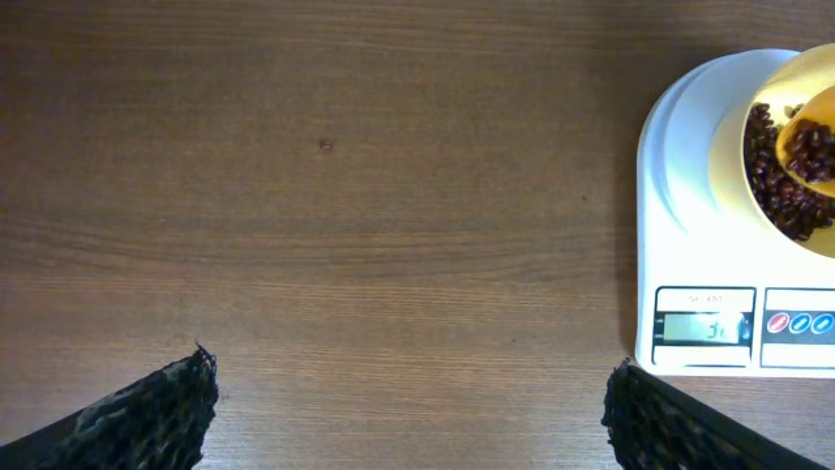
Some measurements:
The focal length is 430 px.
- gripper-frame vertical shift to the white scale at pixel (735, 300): Down by 3.7 in
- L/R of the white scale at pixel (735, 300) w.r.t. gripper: Right
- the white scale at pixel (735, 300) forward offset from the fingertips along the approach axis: 6.6 in
